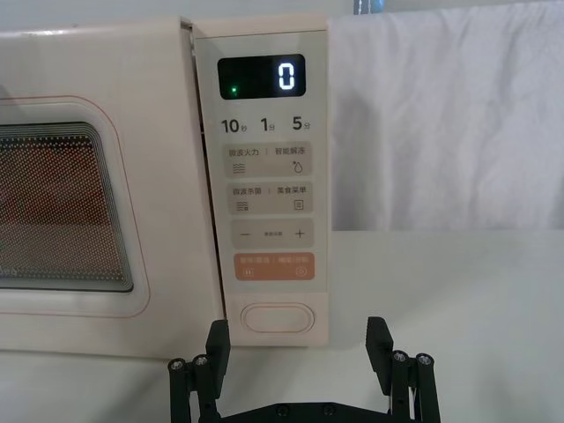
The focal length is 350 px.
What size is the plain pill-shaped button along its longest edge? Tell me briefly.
5.7 cm, roughly.
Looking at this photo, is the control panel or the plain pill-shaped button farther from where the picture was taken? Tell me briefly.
I'd go with the plain pill-shaped button.
